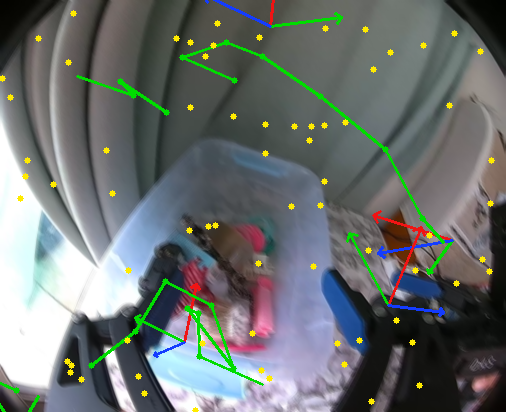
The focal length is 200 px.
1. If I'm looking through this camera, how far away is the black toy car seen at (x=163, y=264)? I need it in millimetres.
194
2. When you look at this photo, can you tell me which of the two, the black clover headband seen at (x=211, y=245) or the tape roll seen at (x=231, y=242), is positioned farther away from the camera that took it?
tape roll
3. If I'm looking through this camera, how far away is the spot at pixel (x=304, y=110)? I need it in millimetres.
331
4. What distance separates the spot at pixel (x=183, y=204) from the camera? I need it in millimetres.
272
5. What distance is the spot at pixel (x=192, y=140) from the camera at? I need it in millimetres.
372
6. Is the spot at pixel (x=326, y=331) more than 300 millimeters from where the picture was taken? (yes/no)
No.
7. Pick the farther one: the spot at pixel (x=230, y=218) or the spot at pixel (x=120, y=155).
spot at pixel (x=230, y=218)
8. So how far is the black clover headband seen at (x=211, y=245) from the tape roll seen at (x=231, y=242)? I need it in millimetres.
50
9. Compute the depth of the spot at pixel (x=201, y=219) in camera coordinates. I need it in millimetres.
374
